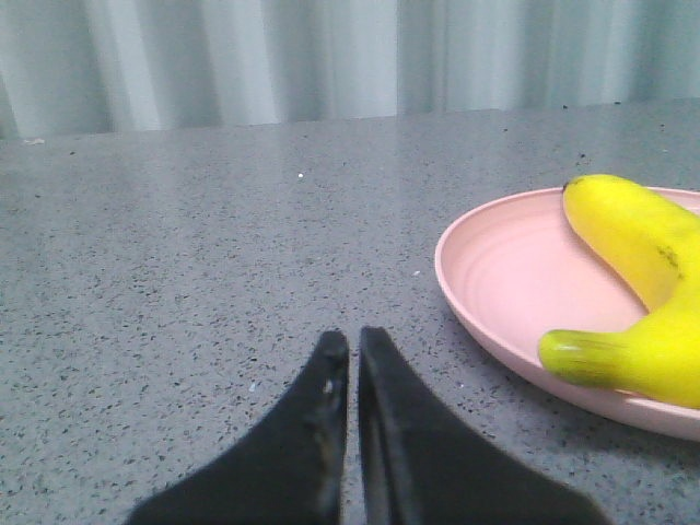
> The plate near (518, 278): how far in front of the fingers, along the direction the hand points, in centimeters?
17.1
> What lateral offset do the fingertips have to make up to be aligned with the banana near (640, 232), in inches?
right 5.4
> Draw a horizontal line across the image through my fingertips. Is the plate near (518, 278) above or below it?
Above
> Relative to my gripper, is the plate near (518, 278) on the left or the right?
right
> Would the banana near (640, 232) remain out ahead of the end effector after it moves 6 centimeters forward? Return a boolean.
True
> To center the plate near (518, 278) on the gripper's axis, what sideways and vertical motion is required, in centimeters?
right 9.5, down 5.1
